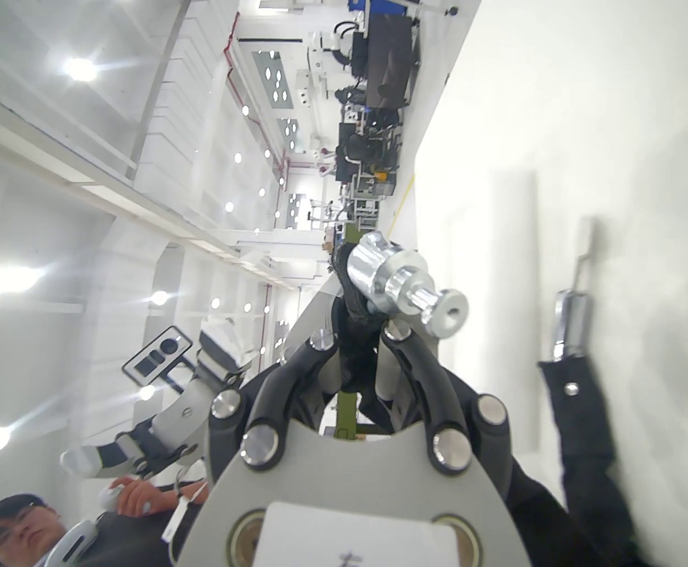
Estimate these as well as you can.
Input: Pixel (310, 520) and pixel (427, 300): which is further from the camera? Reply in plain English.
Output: Pixel (427, 300) is farther.
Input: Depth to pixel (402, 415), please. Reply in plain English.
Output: I'd say 88 mm.
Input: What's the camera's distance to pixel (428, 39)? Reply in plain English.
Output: Depth: 2799 mm.
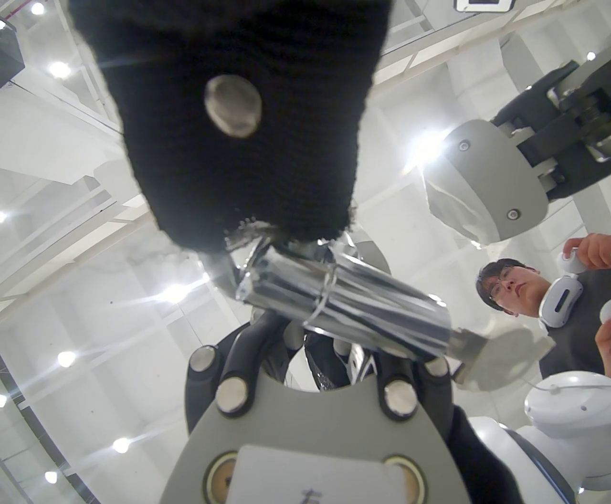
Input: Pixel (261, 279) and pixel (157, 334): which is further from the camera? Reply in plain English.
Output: Pixel (157, 334) is farther.
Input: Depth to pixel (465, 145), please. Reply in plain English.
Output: I'd say 105 mm.
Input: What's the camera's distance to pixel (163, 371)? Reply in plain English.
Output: Depth: 3823 mm.
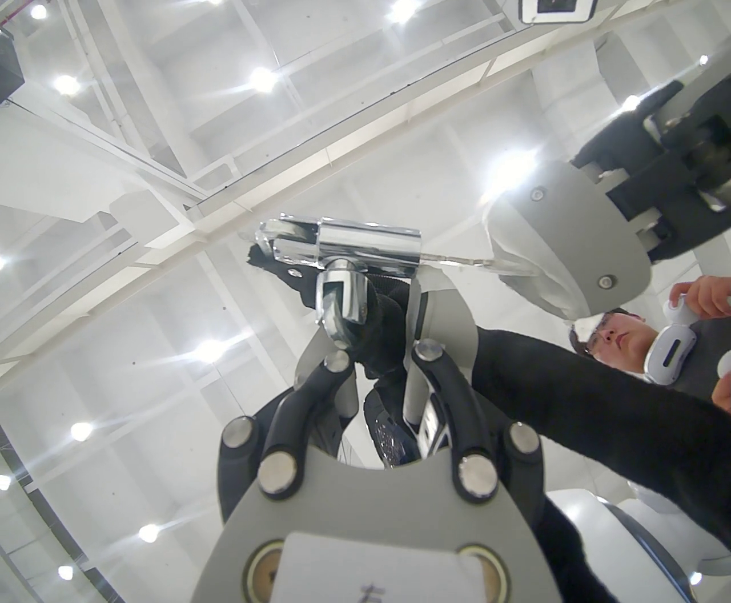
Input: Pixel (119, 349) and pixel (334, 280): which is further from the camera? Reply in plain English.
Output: Pixel (119, 349) is farther.
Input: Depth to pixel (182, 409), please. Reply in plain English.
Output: I'd say 3859 mm.
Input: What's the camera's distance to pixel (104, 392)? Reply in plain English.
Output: Depth: 3729 mm.
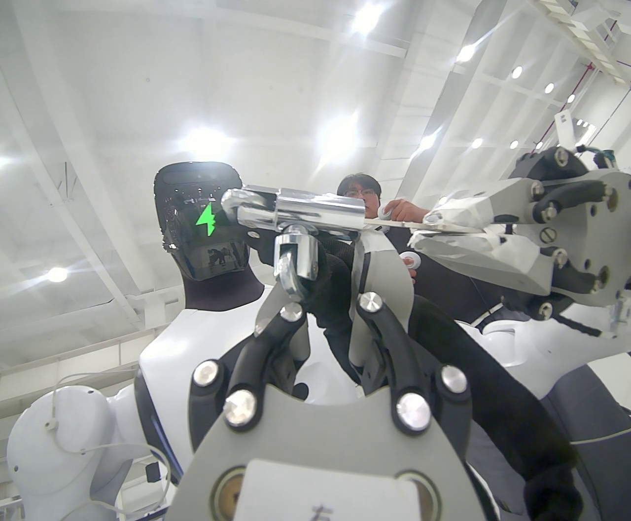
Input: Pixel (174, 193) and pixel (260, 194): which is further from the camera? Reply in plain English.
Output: Pixel (174, 193) is farther.
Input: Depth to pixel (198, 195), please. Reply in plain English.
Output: I'd say 397 mm.
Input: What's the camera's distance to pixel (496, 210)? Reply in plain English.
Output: Depth: 97 mm.
